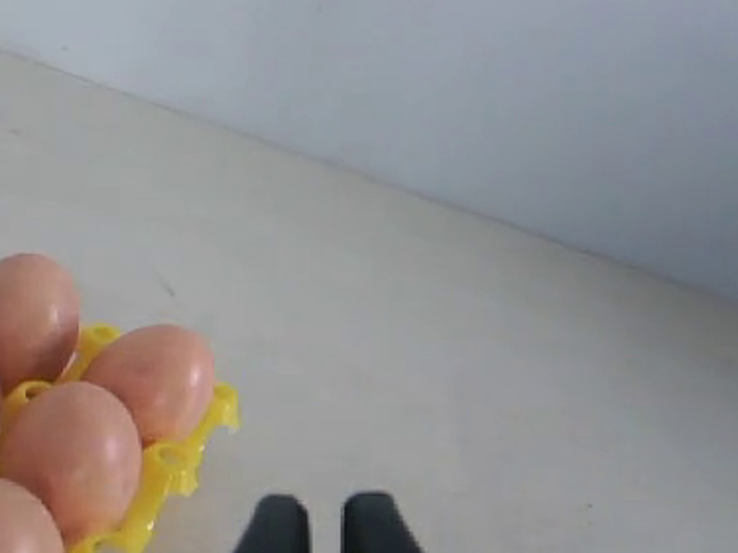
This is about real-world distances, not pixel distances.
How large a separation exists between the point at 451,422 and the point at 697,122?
30.2cm

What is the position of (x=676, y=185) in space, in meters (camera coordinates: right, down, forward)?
(0.211, -0.062, 0.681)

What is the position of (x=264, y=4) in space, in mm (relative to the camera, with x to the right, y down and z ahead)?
(-68, -176, 633)

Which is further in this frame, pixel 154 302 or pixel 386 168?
pixel 386 168

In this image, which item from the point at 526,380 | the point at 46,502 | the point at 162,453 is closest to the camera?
the point at 46,502

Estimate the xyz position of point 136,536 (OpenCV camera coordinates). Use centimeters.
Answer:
(-7.6, 8.5, 31.4)

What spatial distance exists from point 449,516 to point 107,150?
31.7 centimetres

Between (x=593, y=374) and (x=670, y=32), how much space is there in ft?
0.74

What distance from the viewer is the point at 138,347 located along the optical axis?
342 mm

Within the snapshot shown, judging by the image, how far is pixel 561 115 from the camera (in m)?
0.66

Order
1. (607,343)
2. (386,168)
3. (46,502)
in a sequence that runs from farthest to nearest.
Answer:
(386,168), (607,343), (46,502)

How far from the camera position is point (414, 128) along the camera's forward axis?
2.203ft

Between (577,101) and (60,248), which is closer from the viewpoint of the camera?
(60,248)

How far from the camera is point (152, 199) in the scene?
56.2cm

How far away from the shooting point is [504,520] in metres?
0.43

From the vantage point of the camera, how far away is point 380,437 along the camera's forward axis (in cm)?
45.3

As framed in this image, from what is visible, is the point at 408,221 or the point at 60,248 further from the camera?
the point at 408,221

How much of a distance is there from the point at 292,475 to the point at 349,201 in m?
0.28

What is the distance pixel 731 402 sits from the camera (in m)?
0.60

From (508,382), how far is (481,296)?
3.33 inches

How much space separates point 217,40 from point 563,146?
0.803 feet

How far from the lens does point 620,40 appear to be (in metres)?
0.63

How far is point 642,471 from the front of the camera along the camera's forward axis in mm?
504
